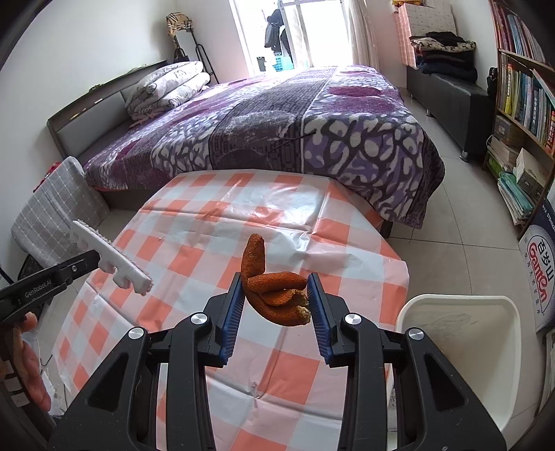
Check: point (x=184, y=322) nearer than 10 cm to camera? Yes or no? Yes.
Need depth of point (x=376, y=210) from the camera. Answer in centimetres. 43.1 cm.
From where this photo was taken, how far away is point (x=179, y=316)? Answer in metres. 0.269 m.
